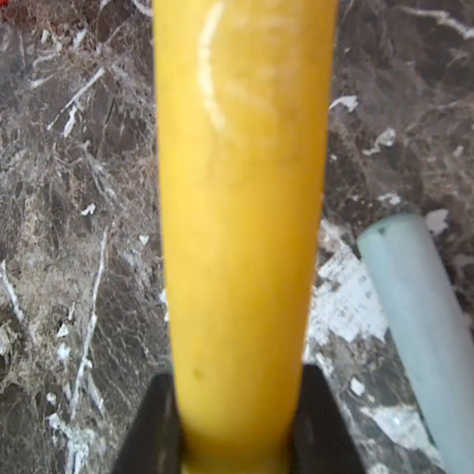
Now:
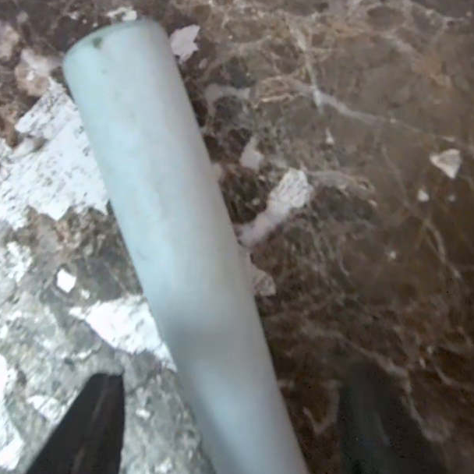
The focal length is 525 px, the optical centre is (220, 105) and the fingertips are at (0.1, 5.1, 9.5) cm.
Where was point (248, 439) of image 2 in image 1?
out of view
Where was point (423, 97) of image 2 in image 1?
out of view
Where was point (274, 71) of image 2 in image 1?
out of view
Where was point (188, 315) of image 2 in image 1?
[452, 429]
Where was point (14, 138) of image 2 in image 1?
[317, 280]
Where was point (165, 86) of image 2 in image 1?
[427, 262]
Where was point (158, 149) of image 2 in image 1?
[427, 306]
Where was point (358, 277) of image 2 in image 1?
out of view
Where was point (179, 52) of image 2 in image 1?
[433, 228]
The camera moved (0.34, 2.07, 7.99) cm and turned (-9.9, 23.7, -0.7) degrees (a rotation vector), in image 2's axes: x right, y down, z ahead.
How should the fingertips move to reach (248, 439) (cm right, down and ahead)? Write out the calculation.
Match in image 1: out of view, so can't triangulate
Depth: about 10.5 cm
Right of the camera: about 0.6 cm
Down from the camera: about 6.2 cm
Offset = (right, down, depth) - fingertips = (0.6, 6.2, 10.5) - (0.1, 5.1, 9.5) = (0.5, 1.1, 1.0) cm
Between the fingers? maybe
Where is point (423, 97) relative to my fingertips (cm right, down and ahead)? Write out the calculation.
Match in image 1: out of view, so can't triangulate
Depth: about 12.8 cm
Right of the camera = (x - centre x) * depth / focal length = (423 - 220) * 12.8 / 525 = 4.9 cm
Down from the camera = (y - centre y) * depth / focal length = (97 - 105) * 12.8 / 525 = -0.2 cm
Offset = (right, down, depth) - fingertips = (4.9, -0.2, 12.8) - (0.1, 5.1, 9.5) = (4.8, -5.3, 3.3) cm
Between the fingers? no
